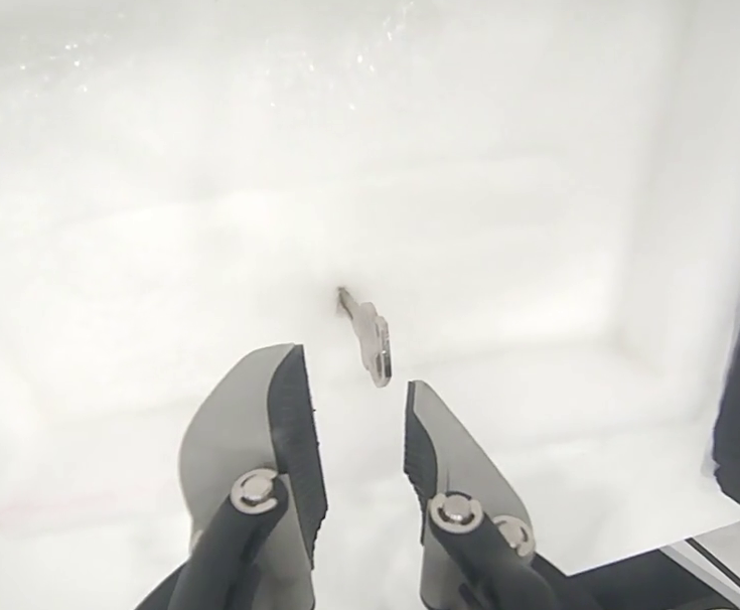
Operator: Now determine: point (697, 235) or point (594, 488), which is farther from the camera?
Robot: point (594, 488)
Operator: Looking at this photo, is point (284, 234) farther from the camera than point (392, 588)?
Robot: nope
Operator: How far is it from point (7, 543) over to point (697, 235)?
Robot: 0.330 meters
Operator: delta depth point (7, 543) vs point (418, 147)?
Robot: 0.055 meters
